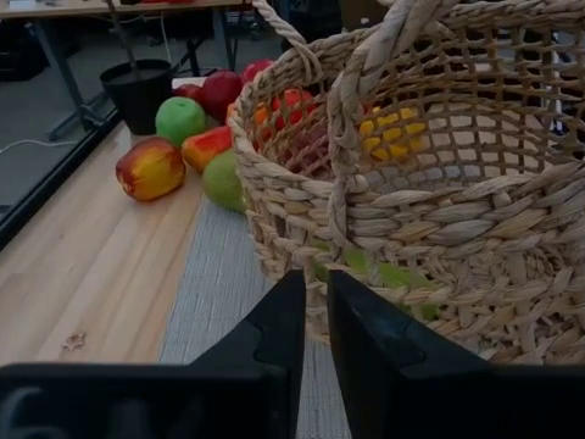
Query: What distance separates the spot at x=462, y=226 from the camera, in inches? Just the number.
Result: 6.7
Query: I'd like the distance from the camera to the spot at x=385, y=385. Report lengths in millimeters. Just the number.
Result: 66
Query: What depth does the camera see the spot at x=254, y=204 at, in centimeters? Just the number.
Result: 26.1
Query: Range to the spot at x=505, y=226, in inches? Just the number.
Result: 6.7
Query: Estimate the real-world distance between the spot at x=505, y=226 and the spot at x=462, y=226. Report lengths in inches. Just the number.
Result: 0.7
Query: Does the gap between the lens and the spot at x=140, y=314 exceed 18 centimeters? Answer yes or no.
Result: yes
